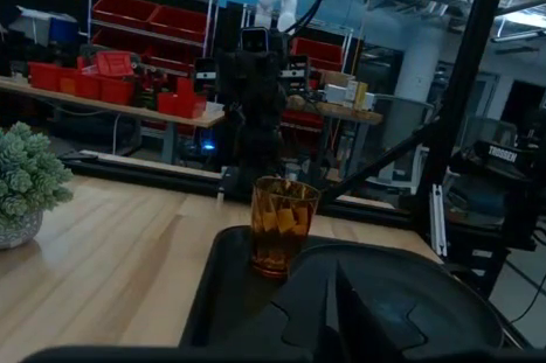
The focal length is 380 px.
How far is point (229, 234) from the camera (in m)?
0.550
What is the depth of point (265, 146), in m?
0.730
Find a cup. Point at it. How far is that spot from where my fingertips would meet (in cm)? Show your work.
Where the fingertips would meet: pixel (337, 279), depth ~ 11.0 cm
Cup: pixel (284, 199), depth ~ 45.3 cm
Ahead = object depth - fingertip depth = 45.3 - 11.0 = 34.3 cm
Right of the fingertips ~ -3.1 cm
Down from the fingertips ~ -3.6 cm
Straight-line distance = sqrt(ahead**2 + right**2 + down**2) = sqrt(34.3**2 + (-3.1)**2 + (-3.6)**2) = 34.6 cm
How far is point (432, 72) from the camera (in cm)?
497.4
